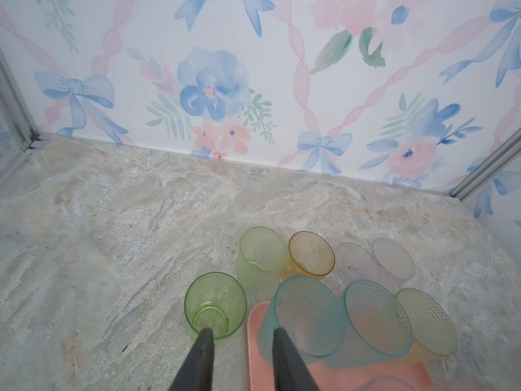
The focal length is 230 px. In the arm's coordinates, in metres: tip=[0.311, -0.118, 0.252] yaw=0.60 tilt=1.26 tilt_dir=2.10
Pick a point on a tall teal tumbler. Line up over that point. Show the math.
Tall teal tumbler: at (309, 315)
Where the gripper would land: below the picture
Error right in the picture ≈ 0.099 m
Error up in the picture ≈ 0.063 m
Picture right, in the arm's axes = (cos(yaw), sin(yaw)) = (cos(0.60), sin(0.60)) = (0.825, 0.565)
Picture up, in the arm's axes = (-sin(yaw), cos(yaw)) = (-0.565, 0.825)
Move = error right × picture right + error up × picture up = 0.099 × (0.825, 0.565) + 0.063 × (-0.565, 0.825) = (0.046, 0.108) m
New position = tip + move = (0.311, -0.118) + (0.046, 0.108) = (0.357, -0.010) m
Distance to move = √(0.046² + 0.108²) = 0.117 m
Lined up before the move (within 0.02 m)? 0.117 ≥ 0.02, so no
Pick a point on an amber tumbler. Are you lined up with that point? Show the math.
Amber tumbler: at (311, 253)
Where the gripper would land: below the picture
Error right in the picture ≈ 0.154 m
Error up in the picture ≈ 0.183 m
Picture right, in the arm's axes = (cos(yaw), sin(yaw)) = (cos(0.60), sin(0.60)) = (0.825, 0.565)
Picture up, in the arm's axes = (-sin(yaw), cos(yaw)) = (-0.565, 0.825)
Move = error right × picture right + error up × picture up = 0.154 × (0.825, 0.565) + 0.183 × (-0.565, 0.825) = (0.024, 0.238) m
New position = tip + move = (0.311, -0.118) + (0.024, 0.238) = (0.335, 0.120) m
Distance to move = √(0.024² + 0.238²) = 0.239 m
Lined up (within 0.02 m)? 0.239 ≥ 0.02, so no
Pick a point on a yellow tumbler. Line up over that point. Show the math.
Yellow tumbler: at (427, 326)
Where the gripper would land: below the picture
Error right in the picture ≈ 0.265 m
Error up in the picture ≈ 0.069 m
Picture right, in the arm's axes = (cos(yaw), sin(yaw)) = (cos(0.60), sin(0.60)) = (0.825, 0.565)
Picture up, in the arm's axes = (-sin(yaw), cos(yaw)) = (-0.565, 0.825)
Move = error right × picture right + error up × picture up = 0.265 × (0.825, 0.565) + 0.069 × (-0.565, 0.825) = (0.180, 0.207) m
New position = tip + move = (0.311, -0.118) + (0.180, 0.207) = (0.491, 0.089) m
Distance to move = √(0.180² + 0.207²) = 0.274 m
Lined up before the move (within 0.02 m)? 0.274 ≥ 0.02, so no
